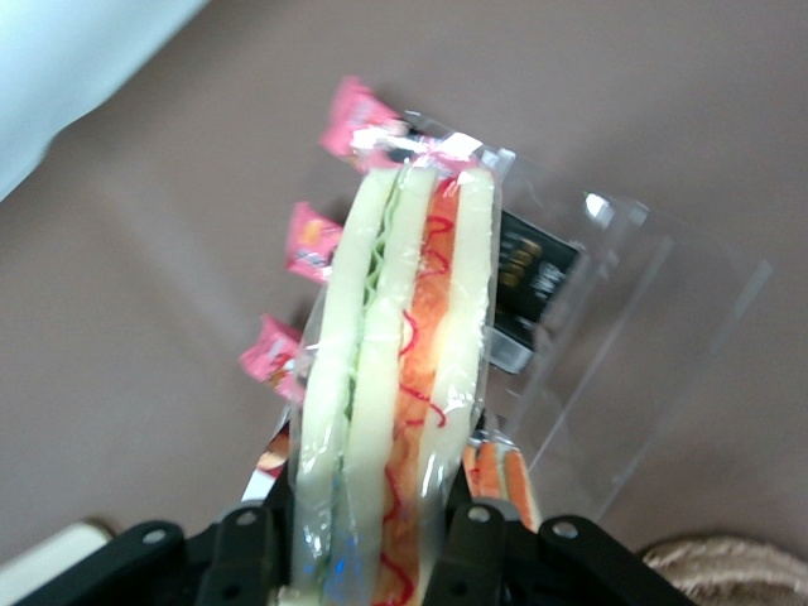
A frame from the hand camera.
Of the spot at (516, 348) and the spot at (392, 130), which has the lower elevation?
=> The spot at (392, 130)
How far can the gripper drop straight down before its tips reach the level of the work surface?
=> 29.8 centimetres
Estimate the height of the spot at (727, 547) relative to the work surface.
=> 2.6 centimetres
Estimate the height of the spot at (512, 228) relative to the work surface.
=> 12.0 centimetres
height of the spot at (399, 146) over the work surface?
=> 6.9 centimetres
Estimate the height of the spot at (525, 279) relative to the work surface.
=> 12.2 centimetres
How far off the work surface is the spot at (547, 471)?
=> 0.0 centimetres
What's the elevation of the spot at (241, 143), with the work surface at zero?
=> 0.0 centimetres
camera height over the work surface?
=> 43.4 centimetres
